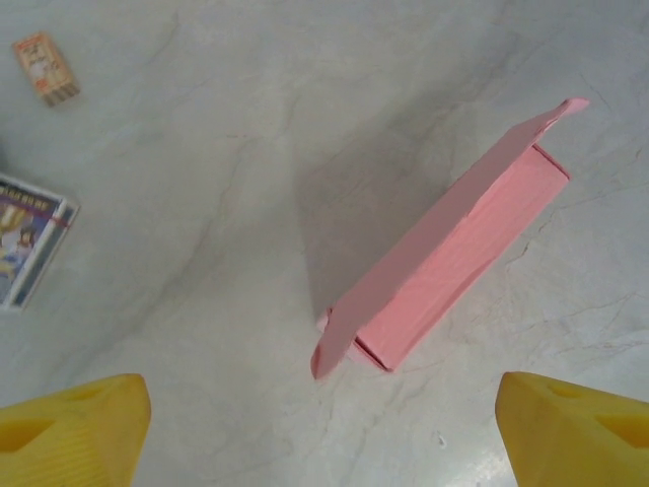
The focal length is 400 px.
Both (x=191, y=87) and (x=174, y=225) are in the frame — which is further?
(x=191, y=87)

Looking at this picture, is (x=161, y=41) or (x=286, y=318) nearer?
(x=286, y=318)

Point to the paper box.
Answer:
(447,249)

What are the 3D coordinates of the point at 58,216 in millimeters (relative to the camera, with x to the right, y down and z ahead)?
(-192, -21, 291)

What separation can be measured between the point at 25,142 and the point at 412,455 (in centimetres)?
38.6

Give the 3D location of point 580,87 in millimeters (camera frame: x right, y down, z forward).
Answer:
(236, -142, 355)

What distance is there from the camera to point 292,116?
1.111 ft

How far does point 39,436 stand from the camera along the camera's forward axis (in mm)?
65

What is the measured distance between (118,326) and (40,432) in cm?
24.2

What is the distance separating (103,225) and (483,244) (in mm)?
273

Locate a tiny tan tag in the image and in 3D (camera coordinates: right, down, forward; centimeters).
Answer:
(46, 69), at (-22.6, -14.5, 32.6)

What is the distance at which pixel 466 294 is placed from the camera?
30.3cm

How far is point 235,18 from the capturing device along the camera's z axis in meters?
0.364

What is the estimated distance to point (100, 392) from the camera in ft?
0.261

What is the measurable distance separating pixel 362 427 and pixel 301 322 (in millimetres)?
84

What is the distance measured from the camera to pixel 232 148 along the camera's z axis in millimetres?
329

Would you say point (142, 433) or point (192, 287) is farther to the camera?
point (192, 287)

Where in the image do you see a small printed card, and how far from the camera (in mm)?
[25,235], 285 mm

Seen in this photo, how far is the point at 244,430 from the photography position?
273 mm

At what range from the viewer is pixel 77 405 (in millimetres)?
74
